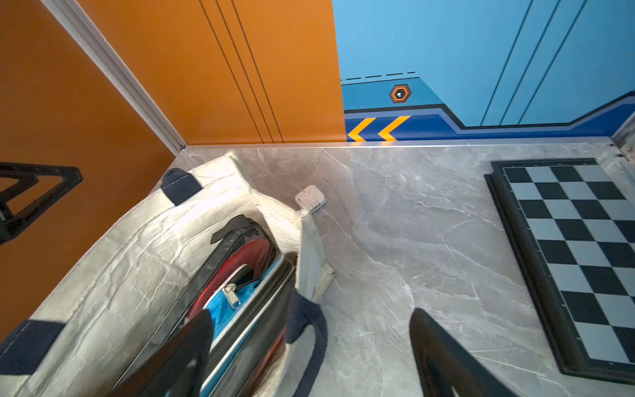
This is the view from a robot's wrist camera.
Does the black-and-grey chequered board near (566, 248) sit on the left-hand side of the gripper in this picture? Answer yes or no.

No.

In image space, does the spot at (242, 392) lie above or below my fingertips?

Below.

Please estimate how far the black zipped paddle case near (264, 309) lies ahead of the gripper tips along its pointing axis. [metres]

Approximately 0.105 metres.

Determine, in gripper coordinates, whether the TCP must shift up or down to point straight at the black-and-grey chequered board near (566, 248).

Down.

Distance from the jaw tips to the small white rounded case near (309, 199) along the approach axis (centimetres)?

Approximately 40.2 centimetres.

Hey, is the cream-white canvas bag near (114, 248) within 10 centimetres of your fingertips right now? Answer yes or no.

No.

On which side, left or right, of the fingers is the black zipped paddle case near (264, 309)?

Left.

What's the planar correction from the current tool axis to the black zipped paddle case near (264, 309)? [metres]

Left 0.054 metres, down 0.129 metres.

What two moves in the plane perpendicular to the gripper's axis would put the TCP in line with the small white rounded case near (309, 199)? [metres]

Left 0.007 metres, down 0.155 metres.

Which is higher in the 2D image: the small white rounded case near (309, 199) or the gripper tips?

The small white rounded case near (309, 199).

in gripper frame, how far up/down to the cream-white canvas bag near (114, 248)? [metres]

Down 0.075 metres.

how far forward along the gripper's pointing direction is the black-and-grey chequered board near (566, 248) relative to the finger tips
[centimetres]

Approximately 20.3 centimetres.

